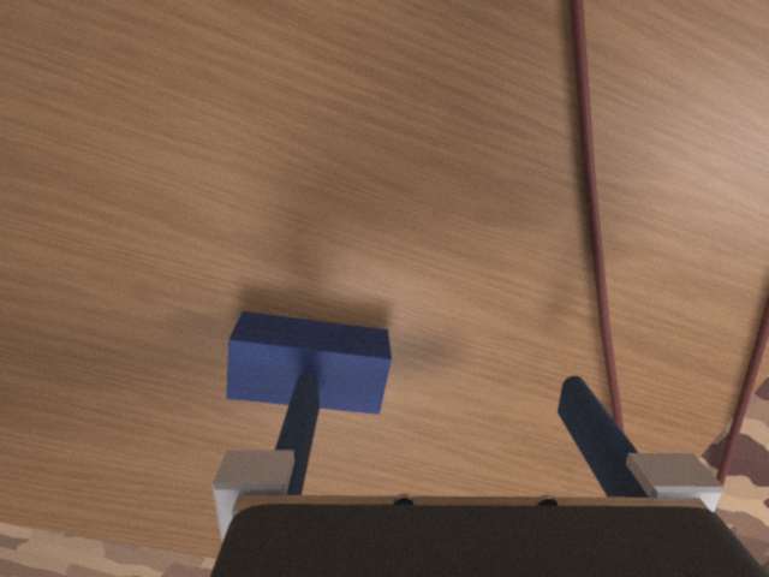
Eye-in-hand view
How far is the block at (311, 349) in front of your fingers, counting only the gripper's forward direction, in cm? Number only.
0.7
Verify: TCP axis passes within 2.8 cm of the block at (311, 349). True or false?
False
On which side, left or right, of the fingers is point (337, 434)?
left
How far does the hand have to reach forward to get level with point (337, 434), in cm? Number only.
3.4
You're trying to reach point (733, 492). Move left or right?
right
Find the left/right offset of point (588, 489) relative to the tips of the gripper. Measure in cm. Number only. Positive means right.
9.0
